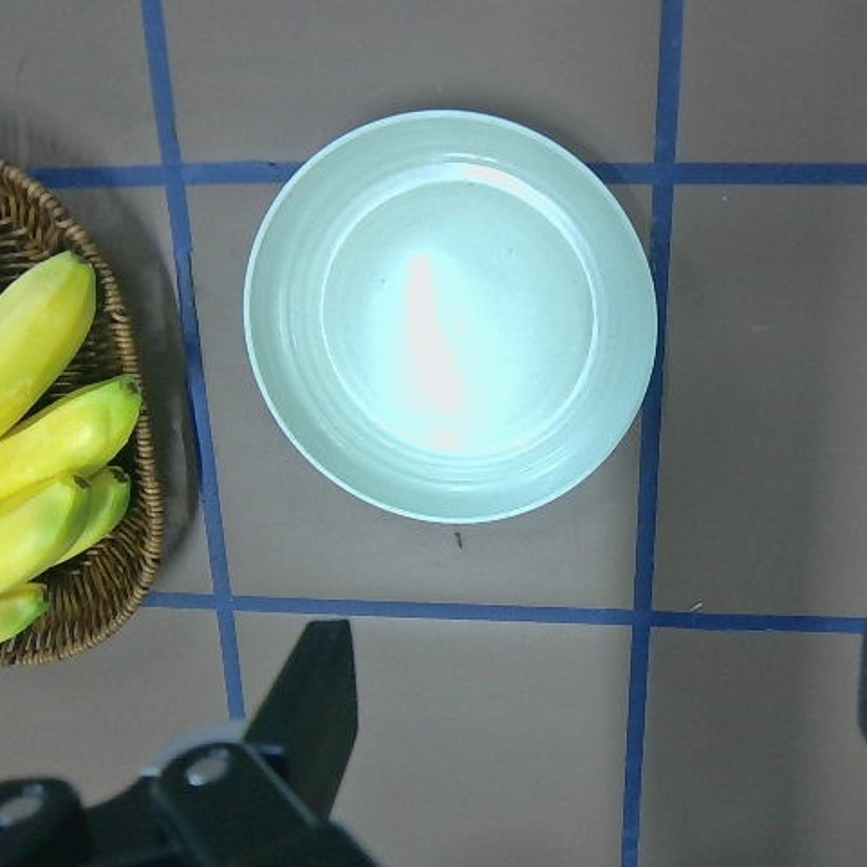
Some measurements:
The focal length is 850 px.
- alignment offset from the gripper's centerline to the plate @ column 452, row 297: 2.5 inches to the left, 2.0 inches up
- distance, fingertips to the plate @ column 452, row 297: 11.1 inches
